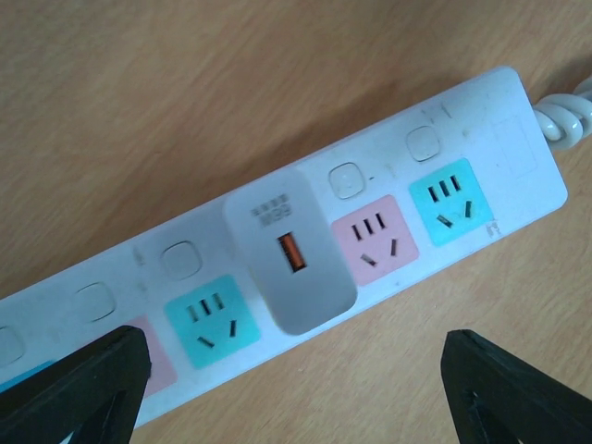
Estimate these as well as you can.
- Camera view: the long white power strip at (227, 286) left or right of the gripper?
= left
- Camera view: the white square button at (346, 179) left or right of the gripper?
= right
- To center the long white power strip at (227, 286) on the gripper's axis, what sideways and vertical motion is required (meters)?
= 0.031 to the left, 0.026 down
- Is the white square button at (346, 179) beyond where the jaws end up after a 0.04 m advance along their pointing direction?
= Yes.
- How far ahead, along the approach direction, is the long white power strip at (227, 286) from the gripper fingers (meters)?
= 0.062
